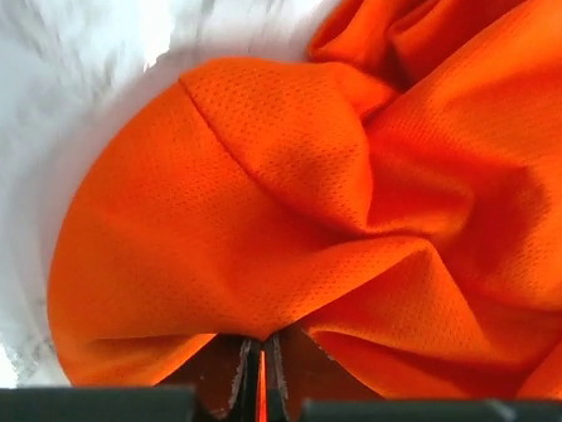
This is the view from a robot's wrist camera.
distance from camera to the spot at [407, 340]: 12.6 centimeters
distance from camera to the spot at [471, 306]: 13.7 centimeters
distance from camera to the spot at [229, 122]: 11.0 centimeters
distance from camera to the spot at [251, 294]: 10.8 centimeters
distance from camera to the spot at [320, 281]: 11.1 centimeters
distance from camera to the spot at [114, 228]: 11.0 centimeters
